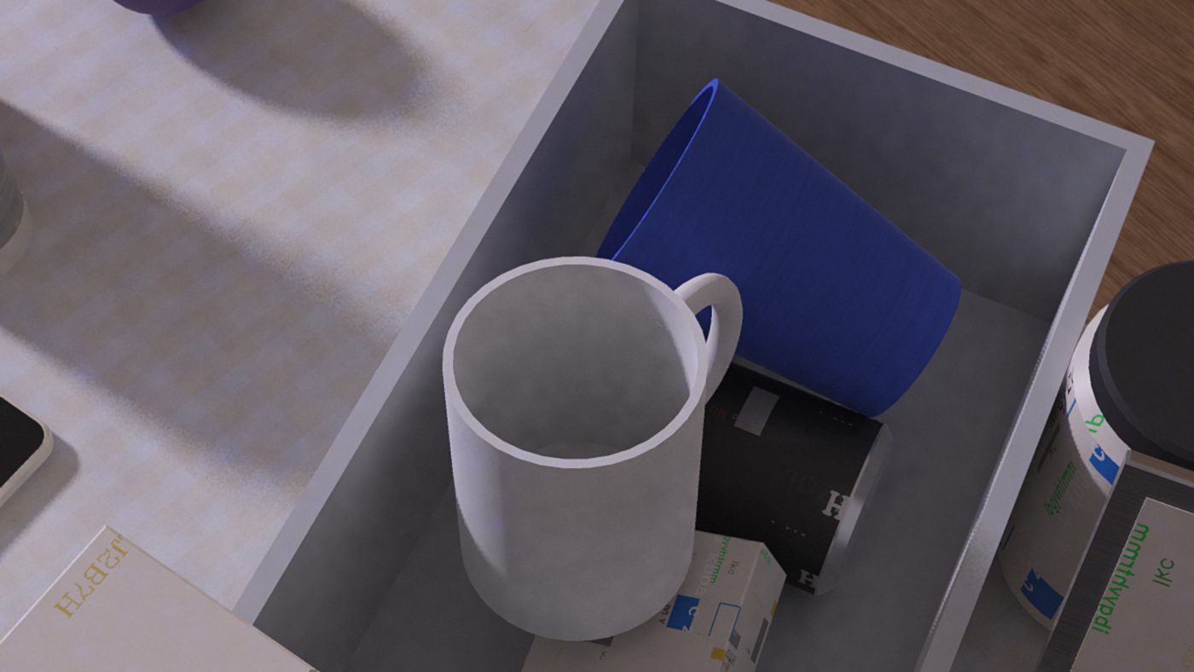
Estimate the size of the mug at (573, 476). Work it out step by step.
Real size ≈ 12.5 cm
Opposite edges: (553, 637), (602, 259)
Size in the image = √((602 − 553)² + (637 − 259)²) = 381 px
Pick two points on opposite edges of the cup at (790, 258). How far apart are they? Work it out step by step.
Real size ≈ 6.2 cm
Opposite edges: (740, 331), (843, 183)
Size in the image = √((843 − 740)² + (331 − 183)²) = 180 px
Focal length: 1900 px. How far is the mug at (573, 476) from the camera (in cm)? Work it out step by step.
Depth = focal length × real size / size in the image = 1900 × 12.5 / 381 = 62.3 cm
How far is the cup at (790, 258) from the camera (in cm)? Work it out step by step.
Depth = focal length × real size / size in the image = 1900 × 6.2 / 180 = 65.4 cm
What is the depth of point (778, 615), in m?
0.691
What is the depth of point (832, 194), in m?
0.644
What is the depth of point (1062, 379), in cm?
60.9
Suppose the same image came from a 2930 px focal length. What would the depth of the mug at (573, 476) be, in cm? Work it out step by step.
Depth = focal length × real size / size in the image = 2930 × 12.5 / 381 = 96.1 cm
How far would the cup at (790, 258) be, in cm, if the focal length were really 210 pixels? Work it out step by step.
Depth = focal length × real size / size in the image = 210 × 6.2 / 180 = 7.2 cm
